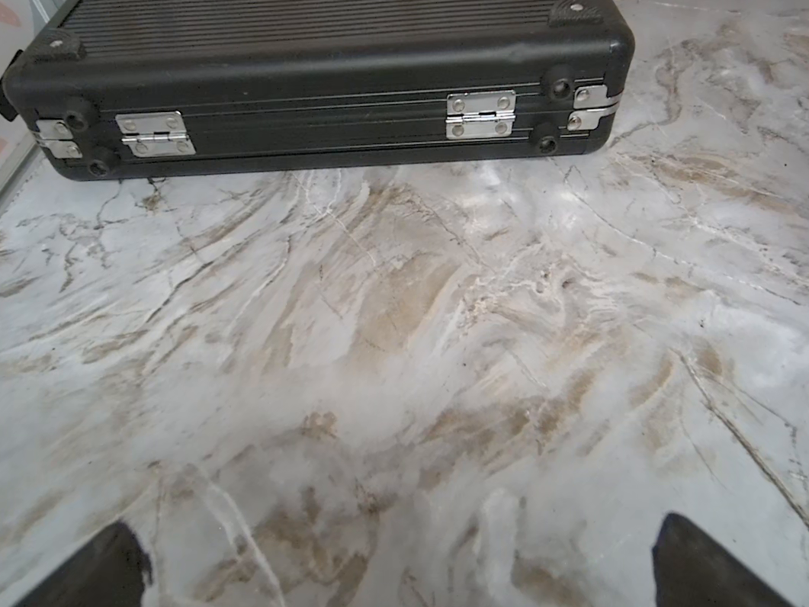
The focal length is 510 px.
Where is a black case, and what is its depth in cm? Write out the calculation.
Position in the image: (307, 30)
Edges: (27, 48), (622, 16)
Apparent span = √((622 - 27)² + (48 - 16)²) = 596 px
Real span ≈ 30.3 cm
Depth = focal length · real span / apparent span = 510 · 30.3 / 596 = 25.9 cm
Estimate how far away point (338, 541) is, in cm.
16.5
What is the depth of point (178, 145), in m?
0.262
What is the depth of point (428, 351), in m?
0.208
